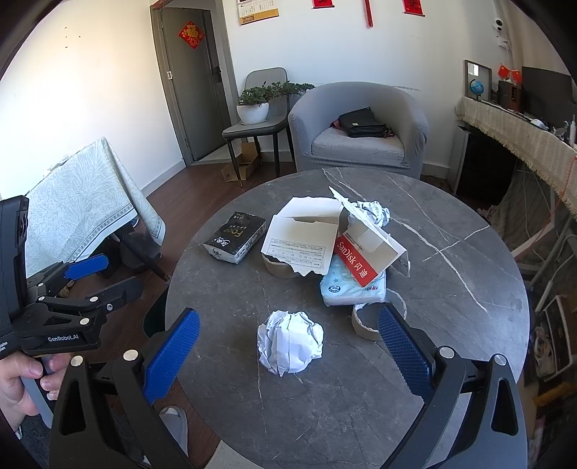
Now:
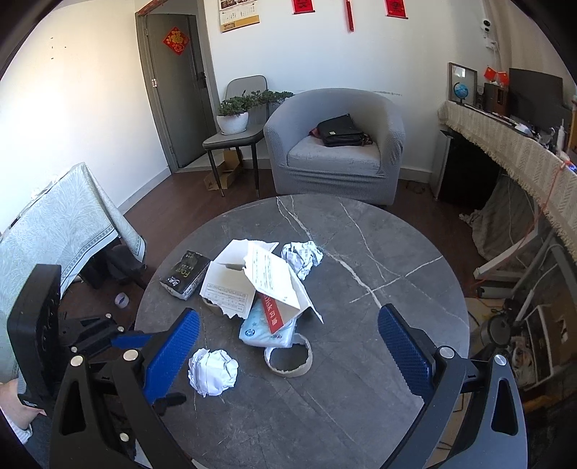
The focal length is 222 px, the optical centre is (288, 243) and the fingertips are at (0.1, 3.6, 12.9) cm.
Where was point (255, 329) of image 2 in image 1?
[340, 285]
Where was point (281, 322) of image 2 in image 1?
[374, 272]
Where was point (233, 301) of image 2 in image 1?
[306, 256]
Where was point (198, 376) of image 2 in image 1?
[275, 347]
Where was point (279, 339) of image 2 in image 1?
[375, 291]
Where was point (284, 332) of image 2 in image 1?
[379, 283]
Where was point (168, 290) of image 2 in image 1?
[213, 254]
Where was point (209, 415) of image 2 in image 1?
[280, 402]
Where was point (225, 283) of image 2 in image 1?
[294, 237]
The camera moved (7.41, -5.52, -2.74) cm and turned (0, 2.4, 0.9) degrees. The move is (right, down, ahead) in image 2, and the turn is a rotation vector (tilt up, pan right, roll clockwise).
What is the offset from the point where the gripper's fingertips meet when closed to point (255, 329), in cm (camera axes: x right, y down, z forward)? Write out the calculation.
Same point in image 1: (340, 285)
Lens distortion: small
With the camera's turn undone = (340, 285) rotated by (0, -2.4, -0.9) degrees = (331, 284)
Parallax in x = 331 − 255 = 76 px
Pixels from centre = 331 − 288 = 43 px
Depth = (focal length × move right − pixels from centre × move ahead) / parallax = (222 × 7.41 − 43 × (-2.74)) / 76 = (1645.02 − (-117.82)) / 76 = 1762.84 / 76 = 23.2 cm
Right of the camera ≈ -3.6 cm
Down from the camera ≈ 9.7 cm
From the fingertips = (right, down, depth) − fingertips = (-3.6, 9.7, 23.2) − (0.1, 3.6, 12.9) = (-3.7, 6.1, 10.3) cm
Would closing now pinch that exact spot? no
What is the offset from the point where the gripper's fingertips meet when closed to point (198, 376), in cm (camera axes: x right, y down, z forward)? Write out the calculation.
Same point in image 1: (275, 347)
Lens distortion: too large to triangulate
Depth by eye ≈ 17.6 cm
Right of the camera ≈ -8.8 cm
Down from the camera ≈ 13.1 cm
From the fingertips = (right, down, depth) − fingertips = (-8.8, 13.1, 17.6) − (0.1, 3.6, 12.9) = (-8.9, 9.5, 4.7) cm
Would closing now pinch that exact spot? no
